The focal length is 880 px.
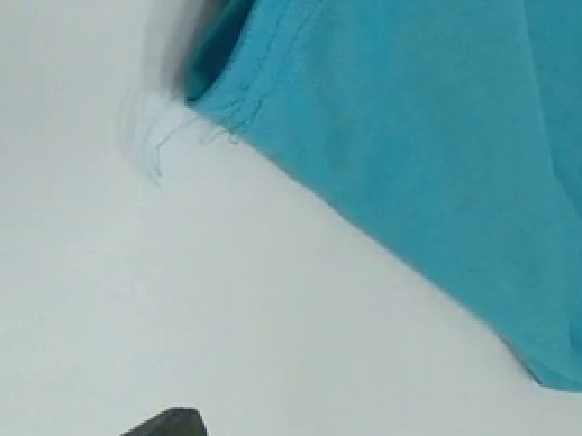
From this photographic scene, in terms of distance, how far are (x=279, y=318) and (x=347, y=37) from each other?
0.088 m

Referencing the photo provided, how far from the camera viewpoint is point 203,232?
0.253 meters

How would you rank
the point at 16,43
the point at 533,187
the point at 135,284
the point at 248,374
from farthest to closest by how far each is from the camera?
1. the point at 533,187
2. the point at 248,374
3. the point at 135,284
4. the point at 16,43

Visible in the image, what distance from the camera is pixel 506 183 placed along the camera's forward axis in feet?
1.064

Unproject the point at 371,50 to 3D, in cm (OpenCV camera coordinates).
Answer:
(2.4, -4.9, 26.6)

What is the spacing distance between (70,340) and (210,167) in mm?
58

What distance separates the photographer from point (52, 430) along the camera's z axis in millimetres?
237

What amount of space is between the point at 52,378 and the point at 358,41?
12.4cm

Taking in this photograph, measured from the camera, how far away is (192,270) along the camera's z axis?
0.254 meters

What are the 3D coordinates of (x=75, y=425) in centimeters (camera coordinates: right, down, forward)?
(-5.6, 5.5, 24.0)

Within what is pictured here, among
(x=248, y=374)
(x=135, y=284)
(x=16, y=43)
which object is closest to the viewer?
(x=16, y=43)

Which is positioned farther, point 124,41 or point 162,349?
point 162,349

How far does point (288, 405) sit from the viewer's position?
0.297 m

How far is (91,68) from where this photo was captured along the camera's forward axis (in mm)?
219

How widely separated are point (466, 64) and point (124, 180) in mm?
117

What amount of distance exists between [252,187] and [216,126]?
2.3 cm

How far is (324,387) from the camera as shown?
1.005ft

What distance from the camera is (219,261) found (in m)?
0.260

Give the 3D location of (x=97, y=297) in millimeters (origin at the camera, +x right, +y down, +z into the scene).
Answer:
(-48, 21, 236)

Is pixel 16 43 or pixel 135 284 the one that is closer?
pixel 16 43

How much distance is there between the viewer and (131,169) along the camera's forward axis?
233 mm

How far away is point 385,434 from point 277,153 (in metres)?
0.137

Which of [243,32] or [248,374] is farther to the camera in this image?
[248,374]
